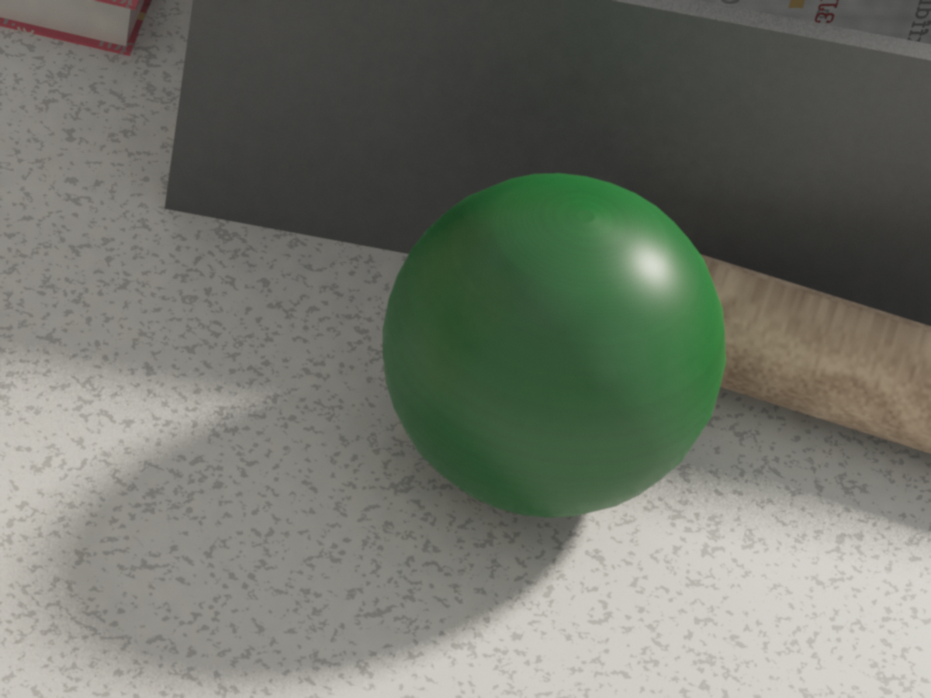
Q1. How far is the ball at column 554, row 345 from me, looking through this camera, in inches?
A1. 25.1 in.

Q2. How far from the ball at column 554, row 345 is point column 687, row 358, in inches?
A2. 1.1 in.

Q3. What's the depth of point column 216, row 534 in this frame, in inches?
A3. 26.2 in.

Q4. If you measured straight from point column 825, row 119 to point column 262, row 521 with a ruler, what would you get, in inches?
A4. 5.6 in.

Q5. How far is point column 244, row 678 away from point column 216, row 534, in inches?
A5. 1.4 in.

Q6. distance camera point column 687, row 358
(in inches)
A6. 25.5 in.

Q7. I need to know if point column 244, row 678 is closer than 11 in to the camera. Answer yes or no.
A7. No.

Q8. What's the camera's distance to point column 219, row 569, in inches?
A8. 25.9 in.

